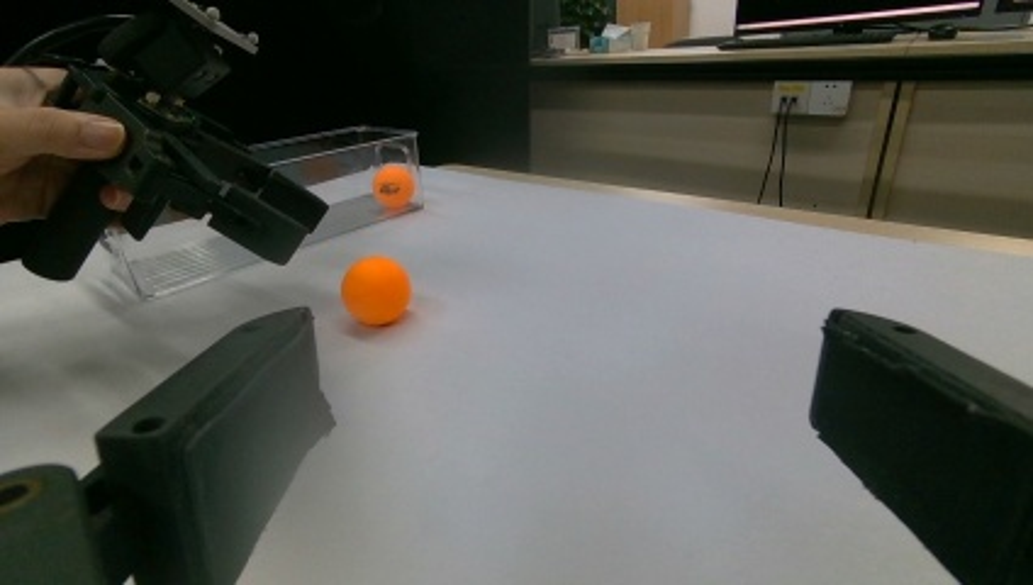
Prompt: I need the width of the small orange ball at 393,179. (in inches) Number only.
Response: 1.5

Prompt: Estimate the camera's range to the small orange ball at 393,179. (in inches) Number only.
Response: 18.8

